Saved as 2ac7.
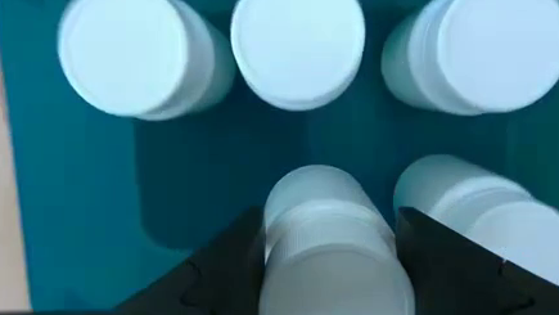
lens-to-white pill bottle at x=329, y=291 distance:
4 inches.
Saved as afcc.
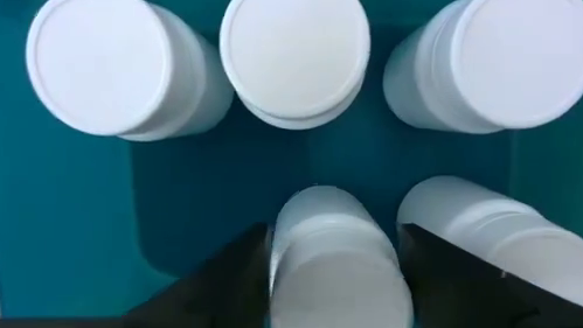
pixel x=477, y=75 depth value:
3 inches.
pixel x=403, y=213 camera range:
6 inches.
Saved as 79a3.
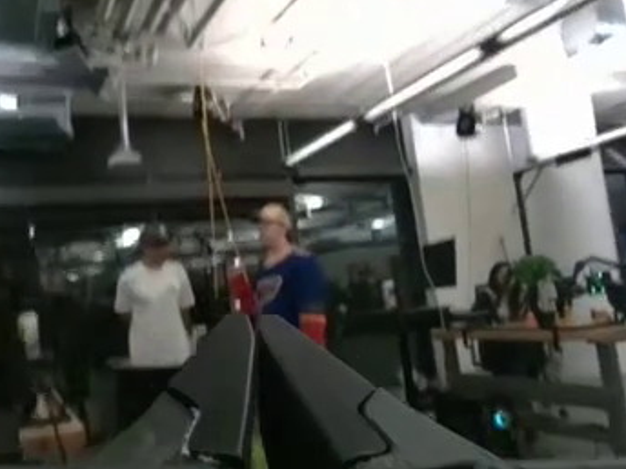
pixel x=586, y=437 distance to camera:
140 inches.
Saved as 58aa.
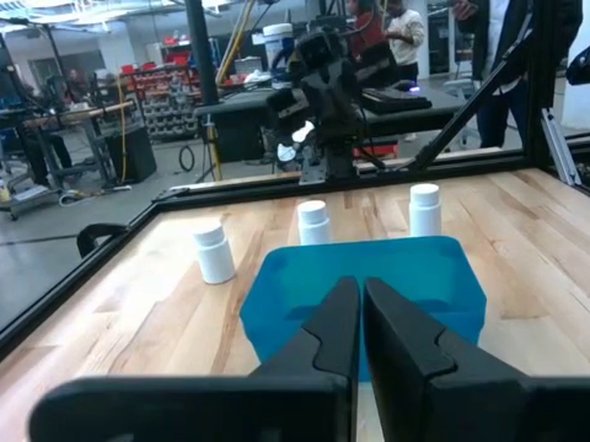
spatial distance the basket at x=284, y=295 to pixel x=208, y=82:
38 inches.
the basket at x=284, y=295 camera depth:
15 inches.
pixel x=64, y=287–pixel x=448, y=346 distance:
24 inches.
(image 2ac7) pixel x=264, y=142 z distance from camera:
7 inches.
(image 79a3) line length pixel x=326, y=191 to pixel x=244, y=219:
33 inches.
